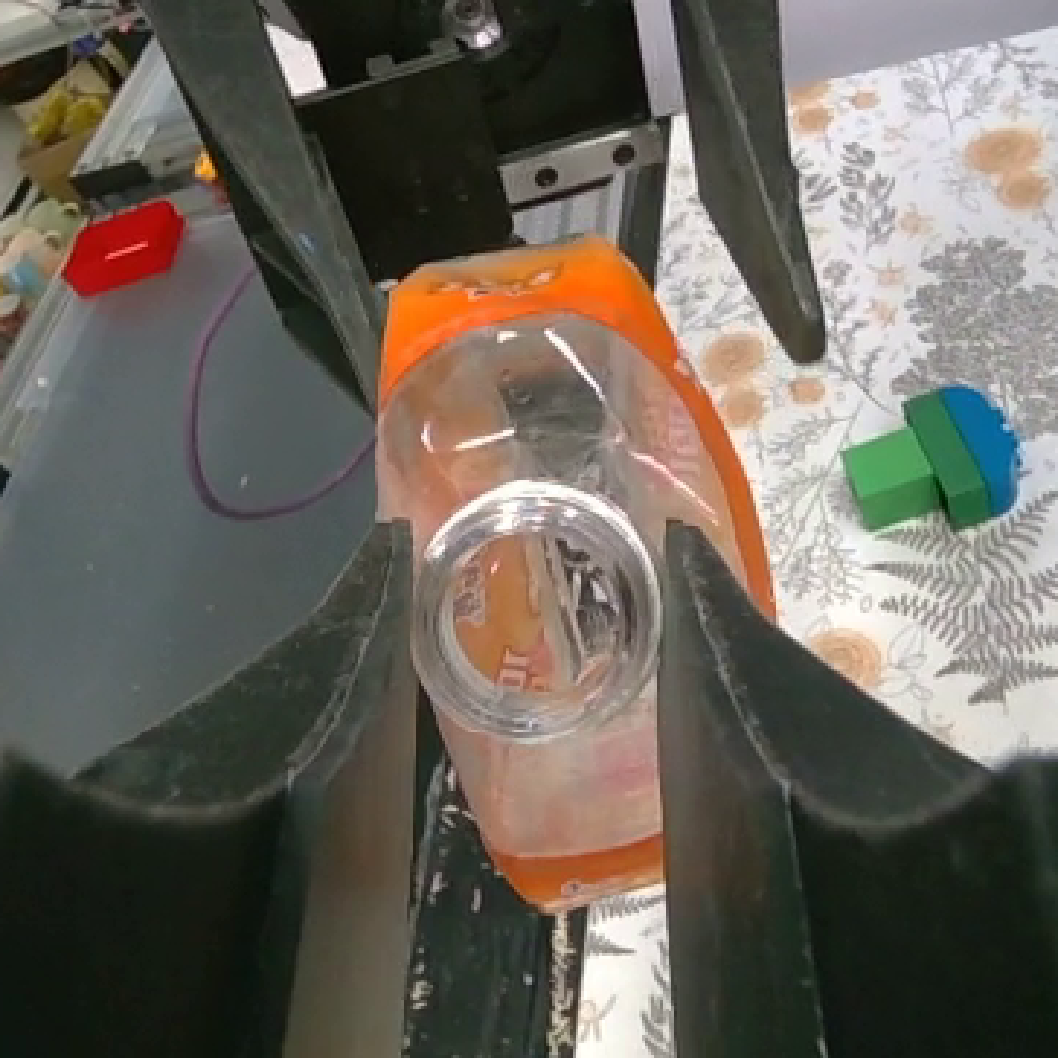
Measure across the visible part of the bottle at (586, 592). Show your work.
True span ≈ 10.4 cm
Edge pixels: (511, 251), (650, 881)
Apparent span = √((650 - 511)² + (881 - 251)²) = 645 px
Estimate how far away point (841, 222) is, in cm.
73.0
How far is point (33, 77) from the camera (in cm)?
285.7
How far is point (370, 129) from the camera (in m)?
0.244
